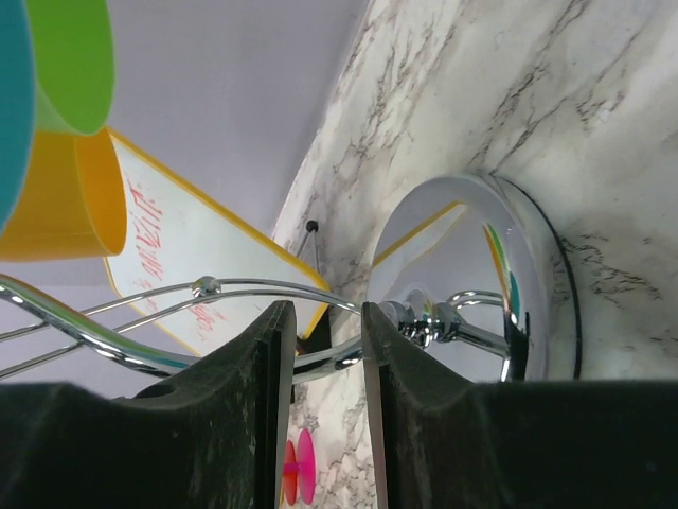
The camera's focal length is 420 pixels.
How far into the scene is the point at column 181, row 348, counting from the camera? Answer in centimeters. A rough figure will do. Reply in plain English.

Relative to the camera, the point at column 181, row 348 sits at a depth of 97 cm.

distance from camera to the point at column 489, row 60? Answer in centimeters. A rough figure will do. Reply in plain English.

The picture puts the point at column 489, row 60 at a depth of 20 cm.

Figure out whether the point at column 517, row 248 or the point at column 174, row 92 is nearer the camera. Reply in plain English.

Between the point at column 174, row 92 and the point at column 517, row 248, the one more in the foreground is the point at column 517, row 248.

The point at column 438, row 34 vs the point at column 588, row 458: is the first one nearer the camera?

No.

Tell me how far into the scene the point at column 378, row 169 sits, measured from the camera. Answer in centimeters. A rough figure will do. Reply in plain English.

The picture puts the point at column 378, row 169 at a depth of 32 cm.

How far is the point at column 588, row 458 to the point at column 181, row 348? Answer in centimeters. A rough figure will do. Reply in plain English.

The point at column 588, row 458 and the point at column 181, row 348 sit about 104 cm from each other.

